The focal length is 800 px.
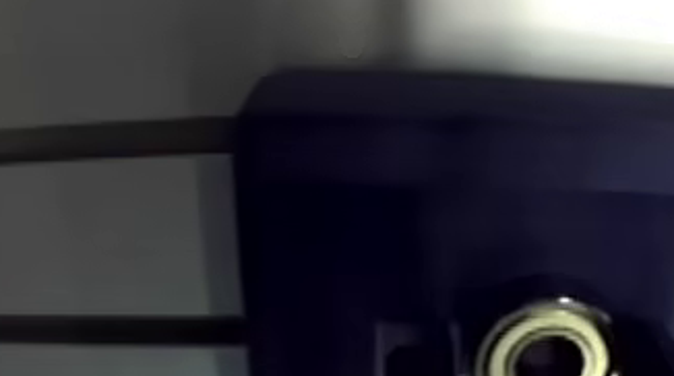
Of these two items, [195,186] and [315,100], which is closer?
[315,100]

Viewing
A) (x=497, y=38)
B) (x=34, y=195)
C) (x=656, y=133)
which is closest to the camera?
(x=656, y=133)

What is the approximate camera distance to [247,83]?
16.8cm

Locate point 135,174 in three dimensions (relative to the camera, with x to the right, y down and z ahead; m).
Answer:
(-0.046, -0.004, 0.177)

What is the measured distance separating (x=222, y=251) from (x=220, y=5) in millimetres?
57

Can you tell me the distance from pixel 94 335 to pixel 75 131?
0.180 ft

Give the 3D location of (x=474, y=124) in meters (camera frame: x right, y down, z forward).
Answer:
(0.024, -0.011, 0.137)

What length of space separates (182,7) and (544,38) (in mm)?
76

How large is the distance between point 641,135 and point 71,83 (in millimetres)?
120

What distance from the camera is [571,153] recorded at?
136 mm

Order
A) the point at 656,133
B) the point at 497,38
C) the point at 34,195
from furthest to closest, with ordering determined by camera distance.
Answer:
the point at 34,195 > the point at 497,38 > the point at 656,133

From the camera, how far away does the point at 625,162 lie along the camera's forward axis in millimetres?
136

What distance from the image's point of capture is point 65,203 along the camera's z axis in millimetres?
181

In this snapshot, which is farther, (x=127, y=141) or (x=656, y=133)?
(x=127, y=141)

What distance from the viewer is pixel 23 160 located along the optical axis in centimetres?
18.1

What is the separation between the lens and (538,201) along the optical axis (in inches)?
6.58

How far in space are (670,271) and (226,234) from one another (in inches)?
4.05

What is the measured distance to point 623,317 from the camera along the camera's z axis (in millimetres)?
174

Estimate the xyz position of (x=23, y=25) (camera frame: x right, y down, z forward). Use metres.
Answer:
(-0.070, -0.037, 0.166)

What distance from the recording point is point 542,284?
6.74 inches

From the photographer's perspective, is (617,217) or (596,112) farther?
(617,217)

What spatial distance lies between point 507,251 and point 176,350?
0.085 meters

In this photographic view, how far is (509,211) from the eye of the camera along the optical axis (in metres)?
0.168
